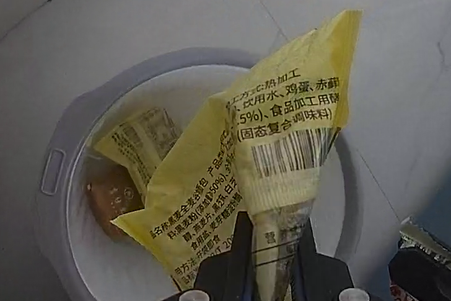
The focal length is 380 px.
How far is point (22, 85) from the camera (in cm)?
33.9
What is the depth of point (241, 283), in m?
0.084
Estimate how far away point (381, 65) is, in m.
0.544
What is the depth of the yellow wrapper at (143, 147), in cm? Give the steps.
True size: about 6.4 cm
Edge pixels: (124, 167), (172, 120)
Apparent size = sqrt((172 - 124)^2 + (167 - 120)^2) = 67 px
Distance from the camera = focal length * true size / apparent size = 380 * 6.4 / 67 = 36.3 cm
